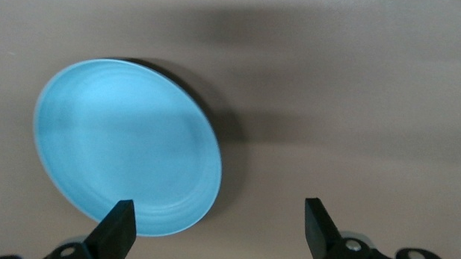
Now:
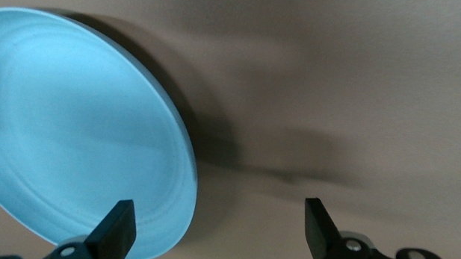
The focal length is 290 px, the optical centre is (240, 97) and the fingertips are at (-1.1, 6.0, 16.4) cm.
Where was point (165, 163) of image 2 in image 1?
[196, 156]
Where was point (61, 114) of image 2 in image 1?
[117, 130]
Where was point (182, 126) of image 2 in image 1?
[209, 124]
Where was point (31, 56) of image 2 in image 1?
[97, 90]
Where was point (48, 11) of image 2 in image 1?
[113, 58]
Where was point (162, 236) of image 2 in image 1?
[193, 211]
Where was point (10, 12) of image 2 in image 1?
[87, 63]
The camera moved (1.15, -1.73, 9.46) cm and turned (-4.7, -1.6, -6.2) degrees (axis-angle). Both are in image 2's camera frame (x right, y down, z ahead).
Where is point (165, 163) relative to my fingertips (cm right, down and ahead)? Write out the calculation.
Same point in image 1: (196, 156)
Lens distortion: small
Without the rotation = (196, 156) rotated by (4.7, 1.6, 6.2) degrees = (200, 127)
Shift in y = 127 - 163 = -36 px
Pixels from centre = 127 - 97 = 30 px
Depth = (focal length · move down - pixels from centre · move ahead) / shift = (290 · (-1.73) - 30 · 9.46) / (-36) = (-501.7 - 283.8) / (-36) = -785.5 / (-36) = 21.8 cm
Right of the camera = (x - centre x) · depth / focal length = (165 - 240) · 21.8 / 290 = -5.6 cm
Down from the camera = (y - centre y) · depth / focal length = (163 - 97) · 21.8 / 290 = 5.0 cm
From the fingertips = (right, down, depth) - fingertips = (-5.6, 5.0, 21.8) - (-1.1, 6.0, 16.4) = (-4.5, -1.0, 5.4) cm
If I closed now, would that point be between the fingertips? no
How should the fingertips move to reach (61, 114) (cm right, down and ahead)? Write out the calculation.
Same point in image 1: (117, 130)
Lens distortion: small
Without the rotation = (117, 130) rotated by (4.7, 1.6, 6.2) degrees = (125, 93)
Shift in x = 125 - 61 = 64 px
Pixels from centre = 125 - 240 = -115 px
Depth = (focal length · move right - pixels from centre · move ahead) / shift = (290 · 1.15 - (-115) · 9.46) / 64 = (333.5 - (-1087.9)) / 64 = 1421.4 / 64 = 22.2 cm
Right of the camera = (x - centre x) · depth / focal length = (61 - 240) · 22.2 / 290 = -13.7 cm
Down from the camera = (y - centre y) · depth / focal length = (114 - 97) · 22.2 / 290 = 1.3 cm
From the fingertips = (right, down, depth) - fingertips = (-13.7, 1.3, 22.2) - (-1.1, 6.0, 16.4) = (-12.6, -4.7, 5.8) cm
If I closed now, would that point be between the fingertips? no
